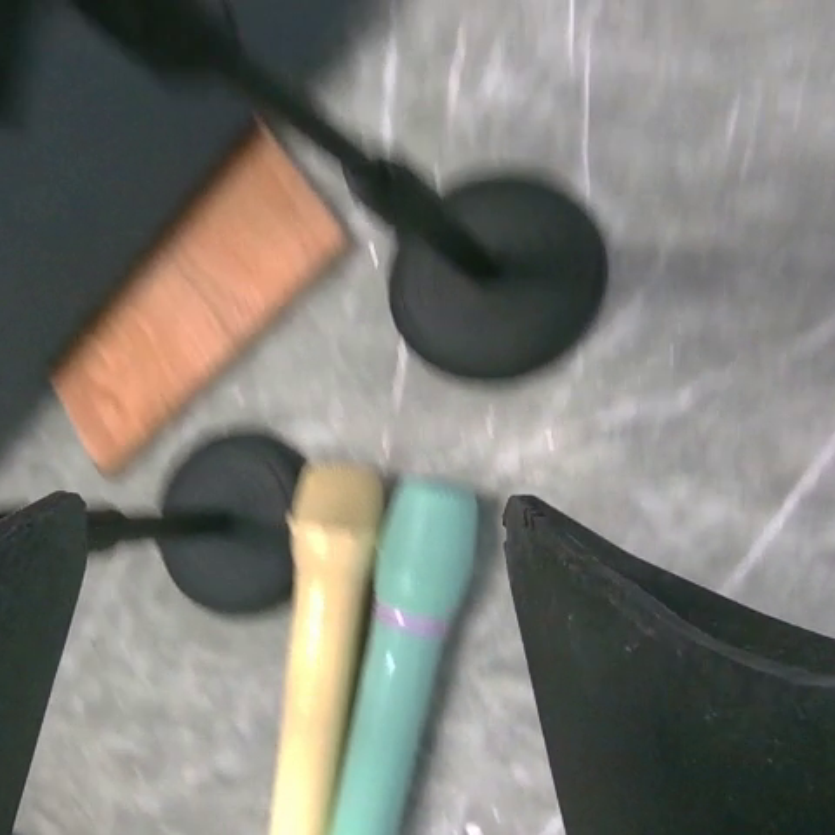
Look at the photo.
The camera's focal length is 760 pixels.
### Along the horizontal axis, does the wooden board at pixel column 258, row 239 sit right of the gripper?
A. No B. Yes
A.

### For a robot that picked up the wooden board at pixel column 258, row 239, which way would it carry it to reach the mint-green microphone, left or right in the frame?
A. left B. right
B.

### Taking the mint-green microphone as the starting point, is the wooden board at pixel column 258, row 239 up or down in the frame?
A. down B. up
B.

